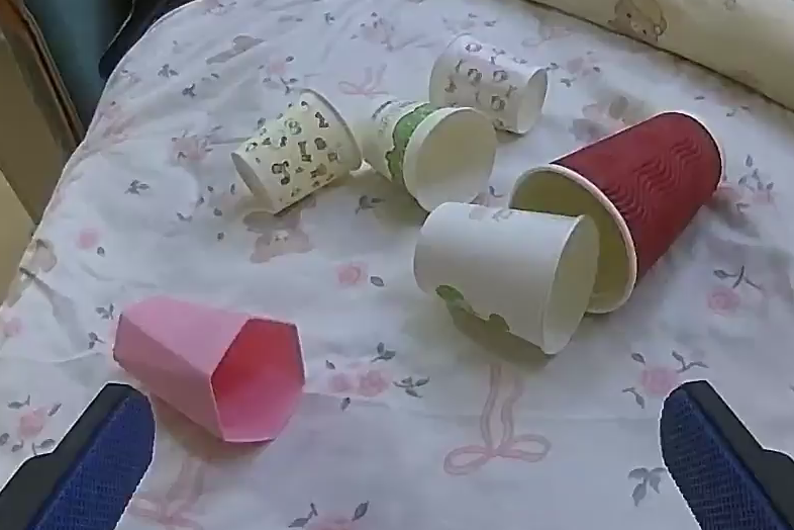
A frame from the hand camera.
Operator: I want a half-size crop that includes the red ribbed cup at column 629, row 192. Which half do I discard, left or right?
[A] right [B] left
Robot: B
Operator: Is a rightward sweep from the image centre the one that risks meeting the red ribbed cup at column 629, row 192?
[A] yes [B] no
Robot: A
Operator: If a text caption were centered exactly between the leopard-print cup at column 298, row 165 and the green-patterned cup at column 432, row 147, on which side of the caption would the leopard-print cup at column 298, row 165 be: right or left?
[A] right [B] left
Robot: B
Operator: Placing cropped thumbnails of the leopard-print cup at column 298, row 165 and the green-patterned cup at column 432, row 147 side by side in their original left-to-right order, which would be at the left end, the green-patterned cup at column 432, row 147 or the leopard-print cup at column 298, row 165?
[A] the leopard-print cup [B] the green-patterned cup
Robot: A
